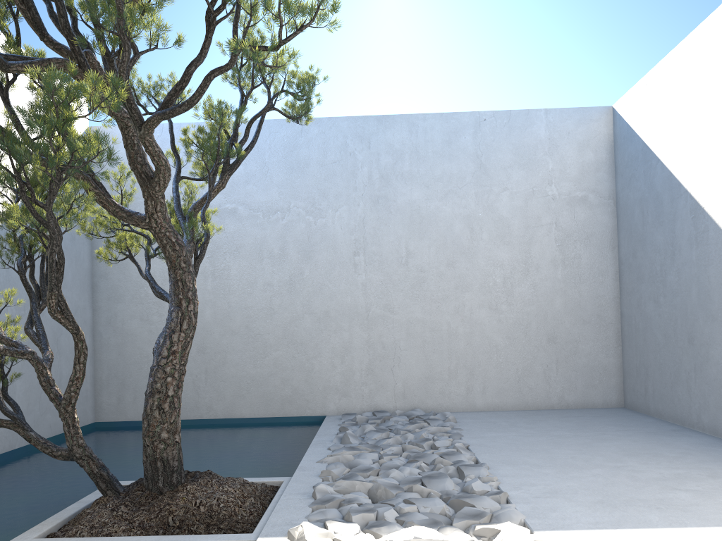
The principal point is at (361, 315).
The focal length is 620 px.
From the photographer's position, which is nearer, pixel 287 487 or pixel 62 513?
pixel 62 513

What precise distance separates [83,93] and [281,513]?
1.81 m

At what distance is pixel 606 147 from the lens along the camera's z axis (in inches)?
224

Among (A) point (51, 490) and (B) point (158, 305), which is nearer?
(A) point (51, 490)

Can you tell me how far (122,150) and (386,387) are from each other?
130 inches

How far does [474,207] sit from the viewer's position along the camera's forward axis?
5.72 metres

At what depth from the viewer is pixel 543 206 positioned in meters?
5.70

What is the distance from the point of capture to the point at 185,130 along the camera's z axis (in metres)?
3.28

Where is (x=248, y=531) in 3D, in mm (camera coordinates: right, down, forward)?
(-463, 889, 2567)

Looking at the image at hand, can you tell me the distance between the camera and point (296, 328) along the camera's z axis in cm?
573

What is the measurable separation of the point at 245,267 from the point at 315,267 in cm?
65

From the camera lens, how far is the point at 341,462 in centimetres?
371

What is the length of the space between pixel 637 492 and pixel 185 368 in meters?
2.13

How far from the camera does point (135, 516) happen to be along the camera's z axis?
2594 mm

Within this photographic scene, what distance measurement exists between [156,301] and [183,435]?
136 centimetres

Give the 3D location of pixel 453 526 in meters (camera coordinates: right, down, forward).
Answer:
(0.36, 0.82, 2.42)

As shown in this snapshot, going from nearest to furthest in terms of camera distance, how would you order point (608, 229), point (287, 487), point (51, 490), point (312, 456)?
point (287, 487) → point (51, 490) → point (312, 456) → point (608, 229)

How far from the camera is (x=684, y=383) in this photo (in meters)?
4.53

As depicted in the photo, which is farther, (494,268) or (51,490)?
(494,268)

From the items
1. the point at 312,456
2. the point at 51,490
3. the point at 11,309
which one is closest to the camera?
the point at 51,490

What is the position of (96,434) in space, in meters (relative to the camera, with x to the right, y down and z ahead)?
(-2.26, 1.02, 5.32)

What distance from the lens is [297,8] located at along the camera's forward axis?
71.6 inches

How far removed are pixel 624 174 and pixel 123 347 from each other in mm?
4780
